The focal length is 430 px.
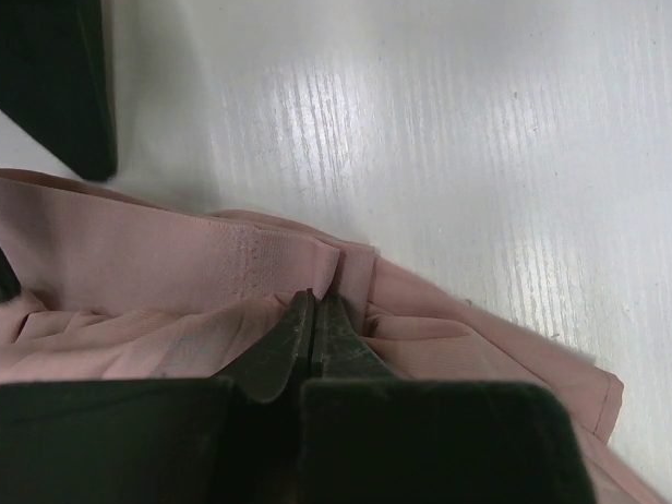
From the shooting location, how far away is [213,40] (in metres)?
0.155

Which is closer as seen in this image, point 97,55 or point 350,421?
point 350,421

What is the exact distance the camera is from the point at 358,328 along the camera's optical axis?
152mm

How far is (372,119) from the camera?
0.491ft

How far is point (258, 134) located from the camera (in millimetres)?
156

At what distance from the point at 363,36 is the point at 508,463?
0.483 feet

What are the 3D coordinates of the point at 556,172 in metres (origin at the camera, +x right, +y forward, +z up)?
(0.074, 0.142, 0.026)

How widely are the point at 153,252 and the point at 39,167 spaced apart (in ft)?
0.212

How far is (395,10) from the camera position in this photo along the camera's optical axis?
144 mm

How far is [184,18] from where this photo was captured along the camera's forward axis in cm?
15.5

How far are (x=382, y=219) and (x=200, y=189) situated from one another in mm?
70

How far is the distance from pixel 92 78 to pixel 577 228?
0.172 m

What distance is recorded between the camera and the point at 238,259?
15.4cm

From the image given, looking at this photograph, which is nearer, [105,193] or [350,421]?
[350,421]

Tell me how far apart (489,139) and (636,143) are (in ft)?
0.151

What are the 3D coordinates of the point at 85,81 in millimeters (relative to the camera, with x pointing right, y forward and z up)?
(-85, 144, 58)

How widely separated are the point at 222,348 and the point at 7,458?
12.7cm

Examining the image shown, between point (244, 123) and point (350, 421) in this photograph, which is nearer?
point (350, 421)

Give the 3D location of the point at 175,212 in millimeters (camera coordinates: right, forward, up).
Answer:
(-59, 156, 15)

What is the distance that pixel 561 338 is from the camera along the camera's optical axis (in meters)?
0.147

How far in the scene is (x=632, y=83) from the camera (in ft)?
0.443
